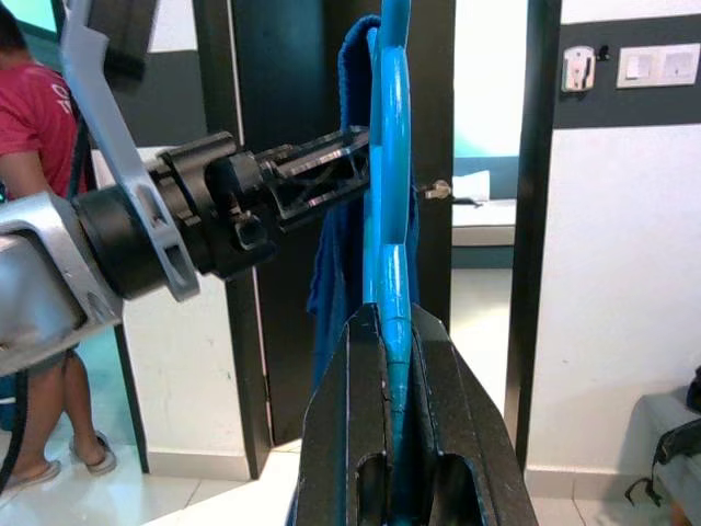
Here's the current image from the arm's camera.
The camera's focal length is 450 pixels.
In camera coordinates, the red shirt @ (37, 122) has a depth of 1.039 m.
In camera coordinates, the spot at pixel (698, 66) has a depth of 0.870 m.
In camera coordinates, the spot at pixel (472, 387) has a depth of 0.075 m.
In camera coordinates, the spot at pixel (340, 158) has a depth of 0.179 m.
